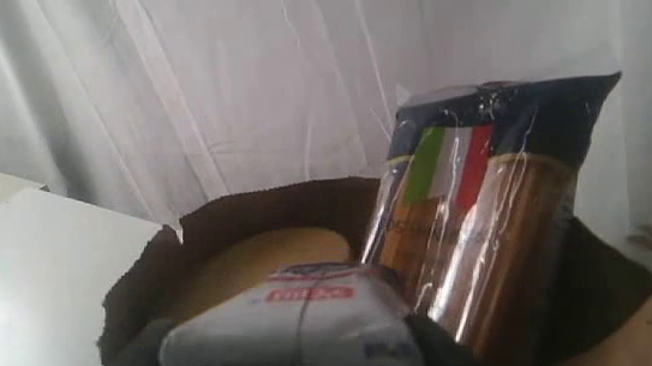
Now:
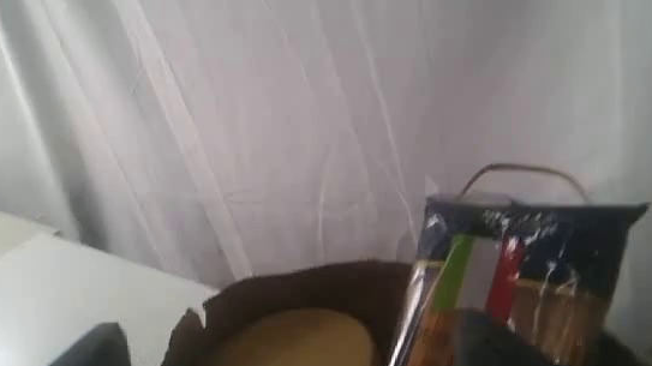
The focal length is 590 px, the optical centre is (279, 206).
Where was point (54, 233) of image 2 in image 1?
[41, 188]
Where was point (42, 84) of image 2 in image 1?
[21, 38]
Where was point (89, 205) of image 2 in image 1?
[75, 164]
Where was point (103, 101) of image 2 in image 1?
[83, 52]
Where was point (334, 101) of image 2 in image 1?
[315, 36]
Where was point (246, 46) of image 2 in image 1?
out of view
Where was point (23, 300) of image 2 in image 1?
[9, 256]
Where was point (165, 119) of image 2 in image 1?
[146, 67]
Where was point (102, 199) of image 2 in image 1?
[88, 157]
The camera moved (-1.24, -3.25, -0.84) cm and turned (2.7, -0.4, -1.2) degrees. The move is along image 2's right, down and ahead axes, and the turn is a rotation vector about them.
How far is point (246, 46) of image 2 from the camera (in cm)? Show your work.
Same point in image 1: out of view, so can't triangulate
Depth by eye: about 64.5 cm
